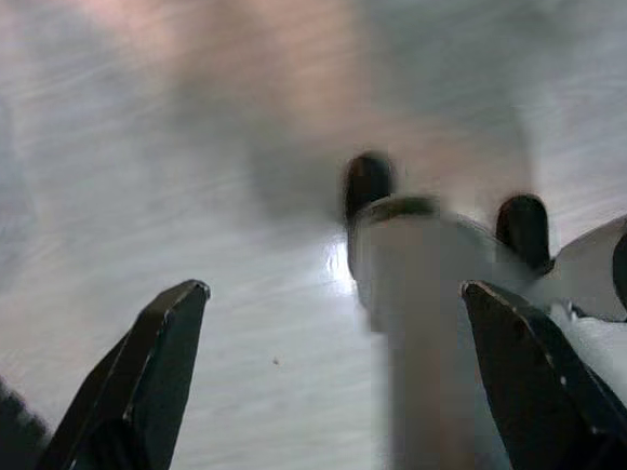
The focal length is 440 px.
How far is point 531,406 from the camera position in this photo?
3.27 inches

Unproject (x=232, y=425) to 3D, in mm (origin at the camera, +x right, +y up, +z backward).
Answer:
(-130, -305, -713)

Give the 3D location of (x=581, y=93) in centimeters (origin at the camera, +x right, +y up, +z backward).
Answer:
(35.8, 19.0, -59.2)

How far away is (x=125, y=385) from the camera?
7.1 centimetres

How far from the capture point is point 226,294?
2.154 feet

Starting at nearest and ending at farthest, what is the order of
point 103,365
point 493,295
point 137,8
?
point 103,365
point 493,295
point 137,8

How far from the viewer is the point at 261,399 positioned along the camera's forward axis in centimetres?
70.1

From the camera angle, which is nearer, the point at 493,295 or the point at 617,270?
the point at 493,295

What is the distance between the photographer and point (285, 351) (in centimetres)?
68.7

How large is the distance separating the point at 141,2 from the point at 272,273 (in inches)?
16.20

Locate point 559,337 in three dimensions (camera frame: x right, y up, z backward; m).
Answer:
(0.045, -0.019, -0.083)

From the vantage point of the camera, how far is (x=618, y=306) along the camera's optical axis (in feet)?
1.226

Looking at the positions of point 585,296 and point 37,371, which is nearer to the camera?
point 585,296

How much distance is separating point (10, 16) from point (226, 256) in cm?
43.9

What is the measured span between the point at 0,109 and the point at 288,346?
0.537 metres

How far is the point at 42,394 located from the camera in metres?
0.719

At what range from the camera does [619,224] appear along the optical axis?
0.392 m

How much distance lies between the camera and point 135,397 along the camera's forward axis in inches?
2.75

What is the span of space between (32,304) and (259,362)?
36.5 centimetres

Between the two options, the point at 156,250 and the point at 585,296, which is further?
the point at 156,250

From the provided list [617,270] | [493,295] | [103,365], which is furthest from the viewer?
[617,270]

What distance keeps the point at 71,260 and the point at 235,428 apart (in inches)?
14.36

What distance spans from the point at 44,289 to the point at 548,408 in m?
0.747
